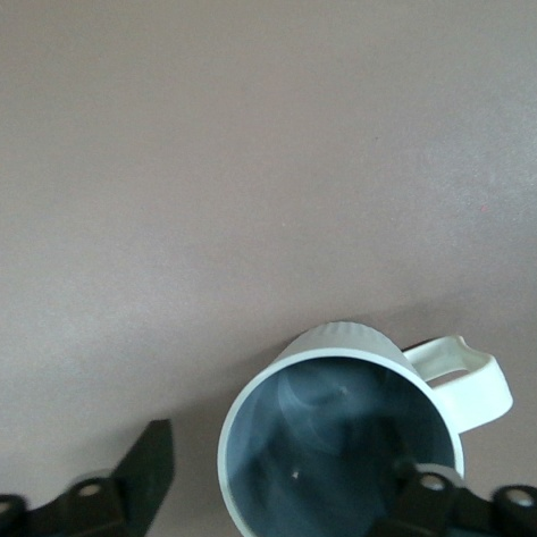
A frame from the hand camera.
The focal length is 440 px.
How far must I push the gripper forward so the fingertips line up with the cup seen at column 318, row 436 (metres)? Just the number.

0.041

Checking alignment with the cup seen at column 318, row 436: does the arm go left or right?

right

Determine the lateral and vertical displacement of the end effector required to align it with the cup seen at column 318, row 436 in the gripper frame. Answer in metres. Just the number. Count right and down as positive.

0.019, 0.022

